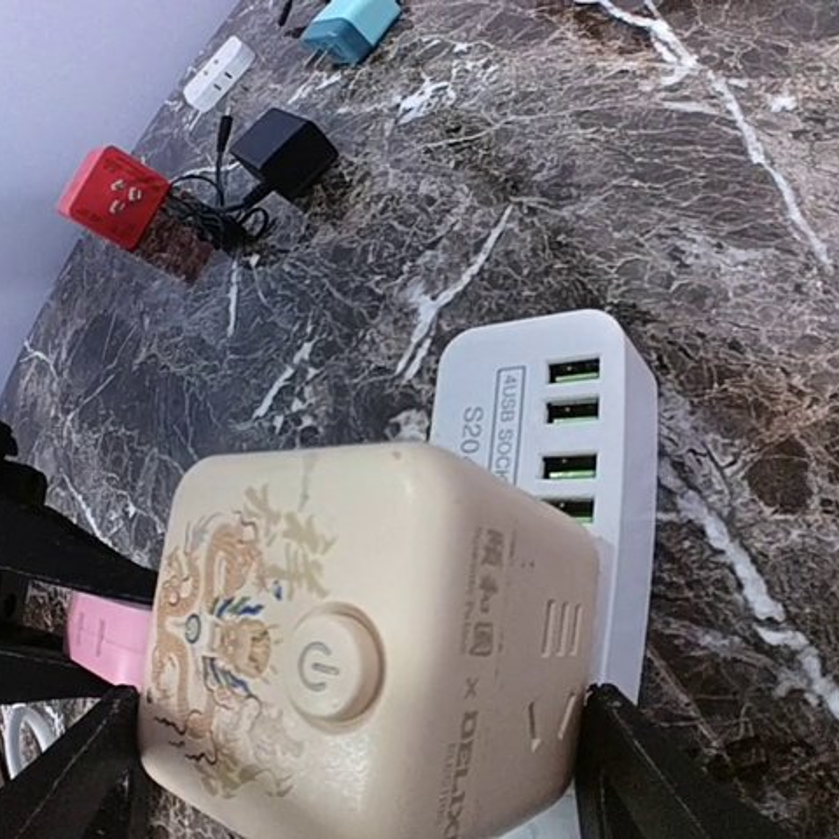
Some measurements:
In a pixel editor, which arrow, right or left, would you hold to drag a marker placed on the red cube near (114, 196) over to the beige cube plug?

right

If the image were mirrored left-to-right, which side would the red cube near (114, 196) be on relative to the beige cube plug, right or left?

right

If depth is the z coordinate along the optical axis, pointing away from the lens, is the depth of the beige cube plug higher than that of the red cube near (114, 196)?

no

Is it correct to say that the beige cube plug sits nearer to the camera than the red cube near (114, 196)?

yes

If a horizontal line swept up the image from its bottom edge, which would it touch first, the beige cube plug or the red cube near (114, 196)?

the beige cube plug

